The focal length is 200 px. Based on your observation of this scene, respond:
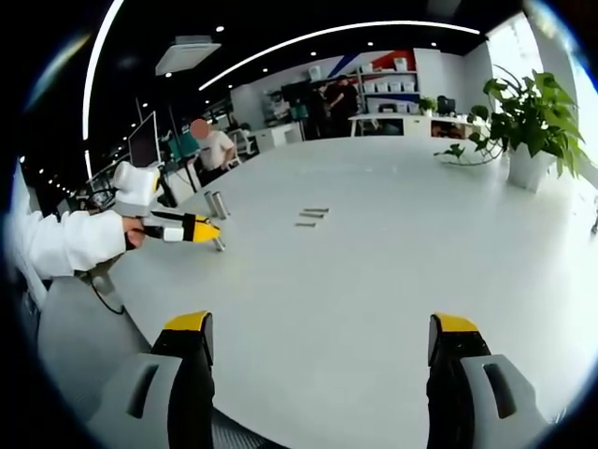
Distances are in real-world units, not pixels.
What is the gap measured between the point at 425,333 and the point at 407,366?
38mm

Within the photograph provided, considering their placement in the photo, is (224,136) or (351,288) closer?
(351,288)

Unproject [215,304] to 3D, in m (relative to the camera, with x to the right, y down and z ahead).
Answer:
(-0.125, 0.099, 0.229)

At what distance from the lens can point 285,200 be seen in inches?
17.81

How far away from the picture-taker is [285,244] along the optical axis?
1.020 ft

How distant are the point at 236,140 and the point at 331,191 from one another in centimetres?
352.9

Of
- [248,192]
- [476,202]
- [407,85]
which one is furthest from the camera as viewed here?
[407,85]

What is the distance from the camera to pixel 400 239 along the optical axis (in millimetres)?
266

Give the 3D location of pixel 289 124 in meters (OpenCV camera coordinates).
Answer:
(-0.413, -2.070, 3.561)

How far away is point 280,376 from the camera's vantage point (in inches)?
5.68

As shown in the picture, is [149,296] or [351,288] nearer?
[351,288]

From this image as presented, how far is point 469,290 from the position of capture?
0.545 feet

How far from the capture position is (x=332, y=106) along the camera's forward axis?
11.408 feet

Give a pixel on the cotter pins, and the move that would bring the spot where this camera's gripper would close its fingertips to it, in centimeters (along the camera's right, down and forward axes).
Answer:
(312,215), offset (0.1, -8.7, 24.5)

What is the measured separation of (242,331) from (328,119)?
13.738 feet

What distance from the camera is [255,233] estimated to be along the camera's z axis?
356 mm

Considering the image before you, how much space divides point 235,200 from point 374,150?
54.1 centimetres

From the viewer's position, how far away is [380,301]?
19.3cm
